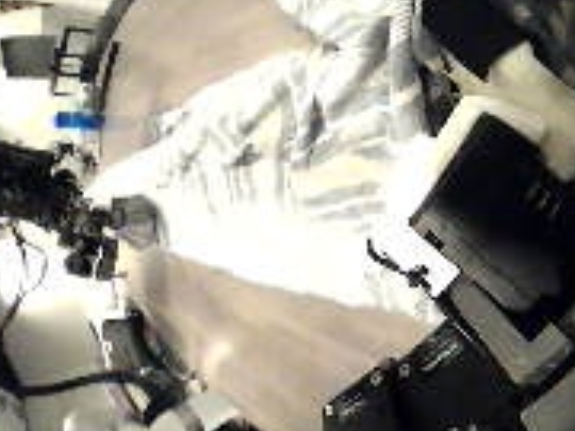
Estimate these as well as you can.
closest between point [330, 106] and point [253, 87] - Point [330, 106].
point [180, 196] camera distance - 15 inches.
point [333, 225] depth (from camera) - 9 inches.
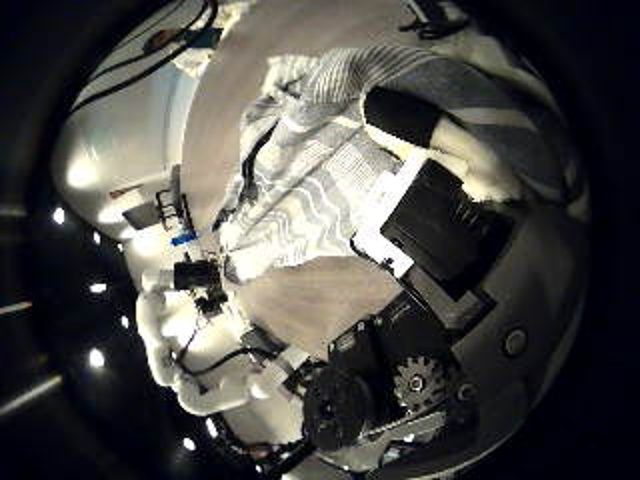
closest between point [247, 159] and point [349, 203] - Point [349, 203].
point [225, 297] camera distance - 17 inches.
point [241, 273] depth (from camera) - 18 inches.
